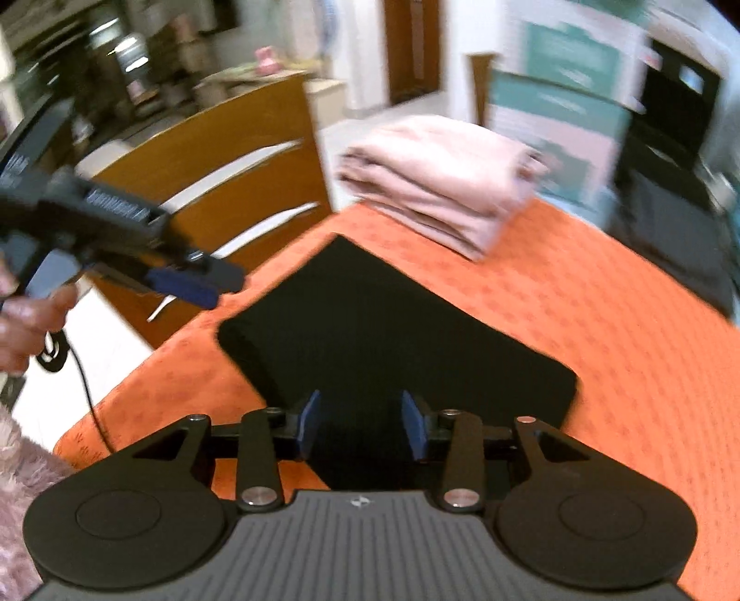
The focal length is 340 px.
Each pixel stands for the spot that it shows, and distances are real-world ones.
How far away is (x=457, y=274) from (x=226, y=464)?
24.9cm

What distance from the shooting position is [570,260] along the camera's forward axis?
12.11 inches

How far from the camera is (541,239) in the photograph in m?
0.328

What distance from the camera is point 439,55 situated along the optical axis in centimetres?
263.8

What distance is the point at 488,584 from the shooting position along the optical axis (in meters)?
0.035

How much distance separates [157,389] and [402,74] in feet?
11.130

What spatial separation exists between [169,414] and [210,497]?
0.760ft

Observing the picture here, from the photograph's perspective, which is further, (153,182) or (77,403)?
(77,403)

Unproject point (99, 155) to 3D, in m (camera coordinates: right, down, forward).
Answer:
(-2.016, -1.219, 1.840)

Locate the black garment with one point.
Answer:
[393,342]

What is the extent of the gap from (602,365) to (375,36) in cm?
285.2

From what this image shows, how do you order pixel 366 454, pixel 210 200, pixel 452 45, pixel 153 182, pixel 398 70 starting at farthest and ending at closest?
pixel 398 70 > pixel 452 45 > pixel 210 200 > pixel 153 182 > pixel 366 454

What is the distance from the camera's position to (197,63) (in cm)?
293.9

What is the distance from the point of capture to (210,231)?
471 millimetres

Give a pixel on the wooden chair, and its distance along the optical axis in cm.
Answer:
(222, 185), 45.5 cm

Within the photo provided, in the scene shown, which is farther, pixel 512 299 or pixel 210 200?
pixel 210 200

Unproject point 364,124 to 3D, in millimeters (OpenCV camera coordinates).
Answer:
(13, -1469, 2372)

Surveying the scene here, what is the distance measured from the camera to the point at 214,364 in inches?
10.45

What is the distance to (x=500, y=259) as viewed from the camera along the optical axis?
0.313 meters
